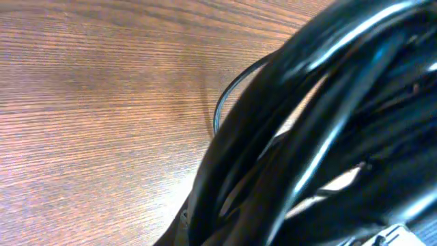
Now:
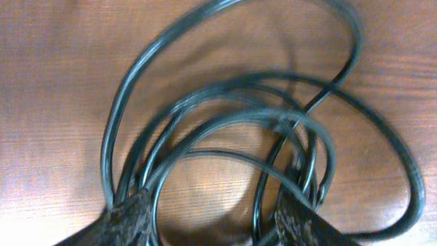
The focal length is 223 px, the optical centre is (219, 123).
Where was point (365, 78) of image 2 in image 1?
[220, 14]
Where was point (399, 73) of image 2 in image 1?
[248, 14]
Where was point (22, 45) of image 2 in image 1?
out of view
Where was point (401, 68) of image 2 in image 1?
[250, 10]
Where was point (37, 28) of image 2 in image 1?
out of view
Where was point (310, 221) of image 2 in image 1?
on the gripper
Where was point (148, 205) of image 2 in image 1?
on the gripper
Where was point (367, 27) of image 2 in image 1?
out of view
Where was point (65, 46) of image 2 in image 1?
out of view
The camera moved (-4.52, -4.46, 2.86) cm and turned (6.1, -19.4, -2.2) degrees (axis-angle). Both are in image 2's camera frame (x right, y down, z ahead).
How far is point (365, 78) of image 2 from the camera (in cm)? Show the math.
Same point in image 1: (220, 14)
Lens distortion: small
With the camera's turn undone = (220, 14) rotated by (-6.1, 19.4, 2.2) degrees = (301, 38)
Parallax in x = 301 - 365 = -64 px
Pixels from centre = 301 - 219 = 82 px
Depth = (focal length * move right - pixels from centre * move ahead) / parallax = (223 * (-4.52) - 82 * 2.86) / (-64) = (-1007.96 - 234.52) / (-64) = -1242.48 / (-64) = 19.4 cm
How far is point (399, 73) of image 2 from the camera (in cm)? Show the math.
Same point in image 1: (248, 14)
Lens distortion: small
With the camera's turn undone = (248, 14) rotated by (-6.1, 19.4, 2.2) degrees = (332, 35)
Parallax in x = 332 - 399 = -67 px
Pixels from centre = 332 - 219 = 113 px
Depth = (focal length * move right - pixels from centre * move ahead) / parallax = (223 * (-4.52) - 113 * 2.86) / (-67) = (-1007.96 - 323.18) / (-67) = -1331.14 / (-67) = 19.9 cm
